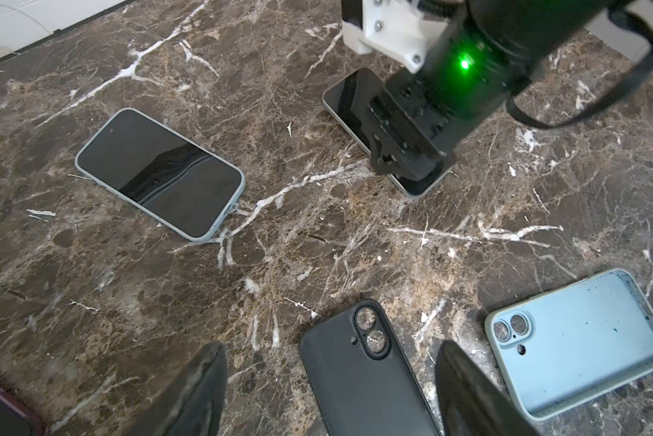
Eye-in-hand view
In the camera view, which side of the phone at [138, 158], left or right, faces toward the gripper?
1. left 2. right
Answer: 2. right
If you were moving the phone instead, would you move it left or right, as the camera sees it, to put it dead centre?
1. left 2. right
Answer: 2. right
